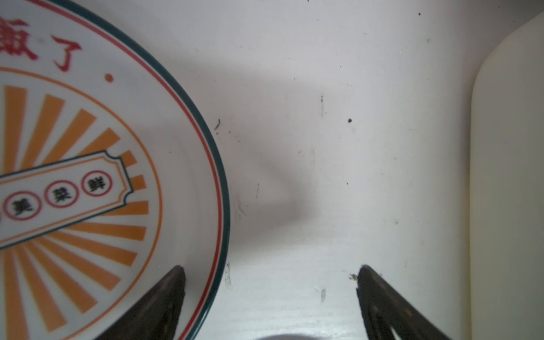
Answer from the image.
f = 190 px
The camera sees the sunburst plate at column 88, row 182 at a depth of 4 in.
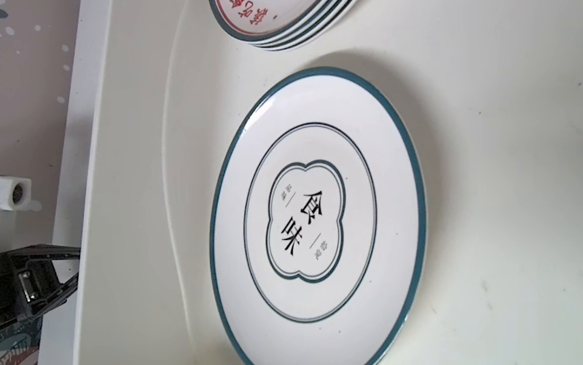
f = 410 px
The camera sees the plastic bin at column 109, row 152 at a depth of 12 in.
